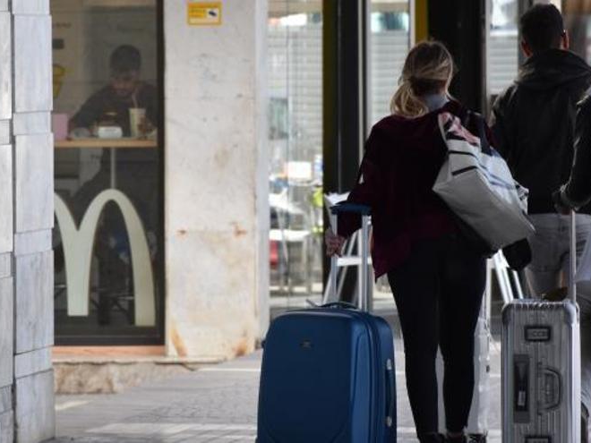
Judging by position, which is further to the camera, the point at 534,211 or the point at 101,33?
the point at 101,33

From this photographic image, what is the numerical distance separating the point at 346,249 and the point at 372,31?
1905 millimetres

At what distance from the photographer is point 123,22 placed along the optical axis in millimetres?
25471

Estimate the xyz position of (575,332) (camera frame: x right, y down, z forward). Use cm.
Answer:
(103, 41, 1433)

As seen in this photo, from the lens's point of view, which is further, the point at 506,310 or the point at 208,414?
the point at 208,414

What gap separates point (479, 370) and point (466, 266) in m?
1.56

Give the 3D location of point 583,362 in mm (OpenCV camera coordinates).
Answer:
(1178, 575, 15858)

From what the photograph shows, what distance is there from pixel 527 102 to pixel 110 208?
33.6 ft

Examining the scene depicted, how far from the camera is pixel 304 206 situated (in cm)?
2777

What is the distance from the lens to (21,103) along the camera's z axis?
17.2 meters

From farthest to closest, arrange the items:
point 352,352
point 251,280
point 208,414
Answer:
point 251,280, point 208,414, point 352,352

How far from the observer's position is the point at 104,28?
25439 mm

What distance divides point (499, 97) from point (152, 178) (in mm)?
9784

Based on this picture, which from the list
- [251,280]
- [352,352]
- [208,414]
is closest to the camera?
[352,352]

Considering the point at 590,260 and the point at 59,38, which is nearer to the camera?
the point at 590,260

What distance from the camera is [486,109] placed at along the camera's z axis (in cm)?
2721

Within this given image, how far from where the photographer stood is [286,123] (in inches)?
1077

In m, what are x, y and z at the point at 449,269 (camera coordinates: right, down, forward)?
(0.57, 0.18, 14.40)

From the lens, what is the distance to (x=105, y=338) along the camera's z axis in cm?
2570

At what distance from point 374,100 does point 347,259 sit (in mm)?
2845

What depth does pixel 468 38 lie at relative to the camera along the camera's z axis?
89.6 ft

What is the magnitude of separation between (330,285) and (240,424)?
3.81m

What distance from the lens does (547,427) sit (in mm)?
14466
